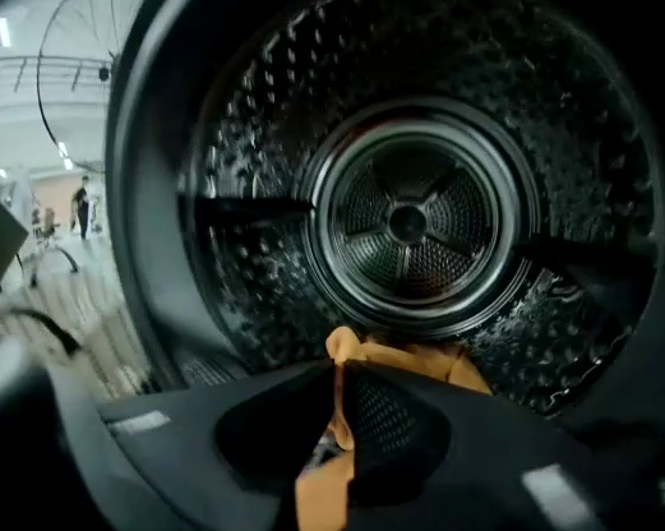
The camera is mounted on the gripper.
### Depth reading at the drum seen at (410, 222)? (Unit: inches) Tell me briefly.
The camera is 17.4 inches from the drum seen at (410, 222).

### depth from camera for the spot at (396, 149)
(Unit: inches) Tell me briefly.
16.0 inches, roughly.

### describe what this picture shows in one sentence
A wrist camera looks into the shiny drum of a laundry machine, with a dark gripper at an orange cloth and a person standing in a bright room off to the left.

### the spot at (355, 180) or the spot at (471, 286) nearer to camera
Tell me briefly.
Should be the spot at (471, 286).

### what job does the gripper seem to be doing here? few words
Handling laundry at a dryer or washer

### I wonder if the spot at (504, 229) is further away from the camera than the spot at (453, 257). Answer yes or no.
no

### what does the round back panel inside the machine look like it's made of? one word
Metal

